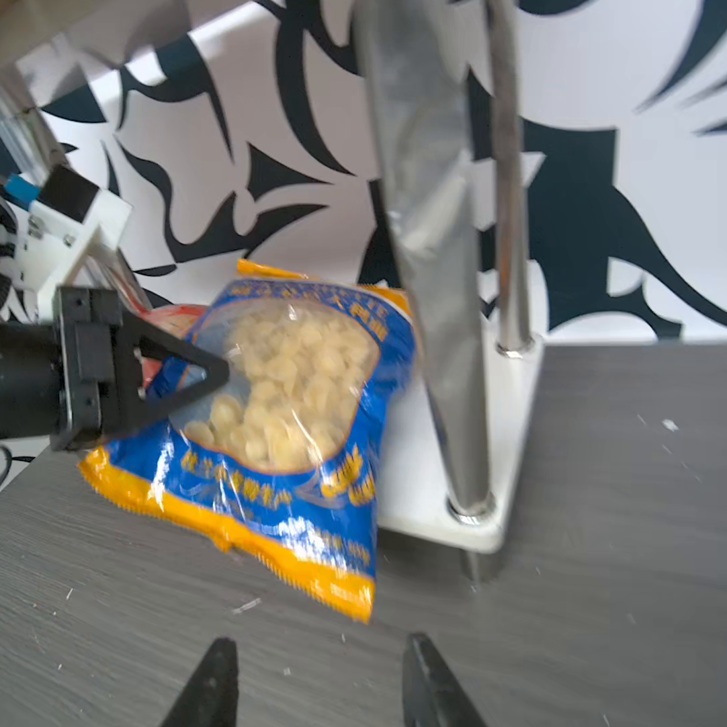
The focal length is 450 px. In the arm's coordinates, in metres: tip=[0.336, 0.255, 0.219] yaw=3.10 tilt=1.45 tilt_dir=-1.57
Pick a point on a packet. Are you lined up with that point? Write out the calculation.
Packet: pixel (254, 468)
Where the gripper would land if lowered vertically: below the picture
Error right in the picture ≈ -0.065 m
Error up in the picture ≈ 0.152 m
Picture right, in the arm's axes = (cos(yaw), sin(yaw)) = (cos(3.10), sin(3.10)) = (-0.999, 0.042)
Picture up, in the arm's axes = (-sin(yaw), cos(yaw)) = (-0.042, -0.999)
Move = error right × picture right + error up × picture up = -0.065 × (-0.999, 0.042) + 0.152 × (-0.042, -0.999) = (0.059, -0.155) m
New position = tip + move = (0.336, 0.255) + (0.059, -0.155) = (0.395, 0.100) m
Distance to move = √(0.059² + (-0.155)²) = 0.166 m
Lined up (within 0.02 m)? 0.166 ≥ 0.02, so no
